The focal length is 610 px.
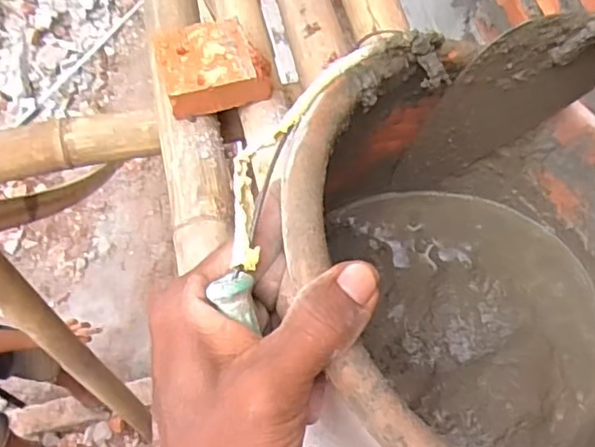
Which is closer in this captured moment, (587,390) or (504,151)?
(587,390)

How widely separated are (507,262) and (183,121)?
1.121 ft

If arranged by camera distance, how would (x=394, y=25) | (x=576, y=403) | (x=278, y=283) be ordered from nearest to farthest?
(x=278, y=283)
(x=576, y=403)
(x=394, y=25)

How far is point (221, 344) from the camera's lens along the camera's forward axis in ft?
0.758

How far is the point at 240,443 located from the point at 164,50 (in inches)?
18.30

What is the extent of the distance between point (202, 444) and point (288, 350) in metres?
0.045

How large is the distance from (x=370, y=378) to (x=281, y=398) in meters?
0.038

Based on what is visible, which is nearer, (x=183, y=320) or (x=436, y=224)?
(x=183, y=320)

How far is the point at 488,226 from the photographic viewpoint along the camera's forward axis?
1.464ft

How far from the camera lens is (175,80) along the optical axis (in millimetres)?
581

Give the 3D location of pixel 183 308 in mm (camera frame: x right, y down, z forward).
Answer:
(-44, 33, 236)

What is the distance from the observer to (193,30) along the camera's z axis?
608 mm

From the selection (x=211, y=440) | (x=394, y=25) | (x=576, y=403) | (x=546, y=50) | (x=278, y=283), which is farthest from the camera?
(x=394, y=25)

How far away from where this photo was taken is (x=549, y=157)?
426 mm

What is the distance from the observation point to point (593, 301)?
1.358 ft

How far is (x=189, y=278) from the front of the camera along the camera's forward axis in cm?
24.1

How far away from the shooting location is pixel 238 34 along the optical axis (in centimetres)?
61.0

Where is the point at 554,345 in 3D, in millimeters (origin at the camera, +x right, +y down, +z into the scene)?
(168, 80, 401)

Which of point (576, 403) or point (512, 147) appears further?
point (512, 147)

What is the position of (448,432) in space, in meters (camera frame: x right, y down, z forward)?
(0.087, 0.120, 0.352)

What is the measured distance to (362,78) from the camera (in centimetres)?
31.1

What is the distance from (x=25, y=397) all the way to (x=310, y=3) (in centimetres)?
244.9

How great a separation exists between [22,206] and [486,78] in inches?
41.85
